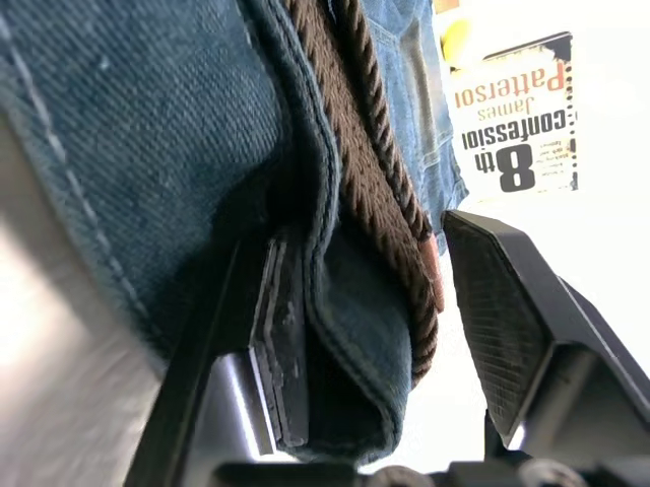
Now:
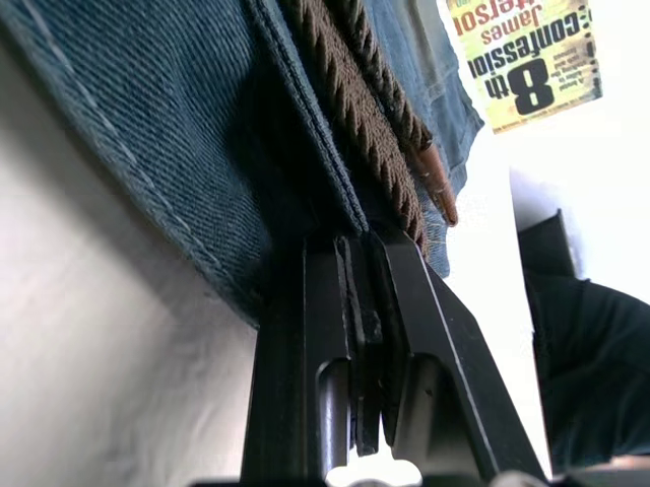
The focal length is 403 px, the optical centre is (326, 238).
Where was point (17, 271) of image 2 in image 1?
out of view
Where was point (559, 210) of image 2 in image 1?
hidden
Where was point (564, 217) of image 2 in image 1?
hidden
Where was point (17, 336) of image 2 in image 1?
out of view
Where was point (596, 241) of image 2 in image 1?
hidden
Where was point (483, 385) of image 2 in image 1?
on the gripper
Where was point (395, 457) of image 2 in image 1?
out of view
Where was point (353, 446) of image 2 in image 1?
on the gripper
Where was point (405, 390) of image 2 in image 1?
on the gripper
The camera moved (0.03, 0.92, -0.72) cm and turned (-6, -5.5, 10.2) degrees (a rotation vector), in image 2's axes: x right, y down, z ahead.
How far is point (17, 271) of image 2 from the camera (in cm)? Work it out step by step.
In image 1: out of view, so can't triangulate
Estimated depth ≈ 6.1 cm
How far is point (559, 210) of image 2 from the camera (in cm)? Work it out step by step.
In image 1: hidden, so can't triangulate
Estimated depth ≈ 88.0 cm
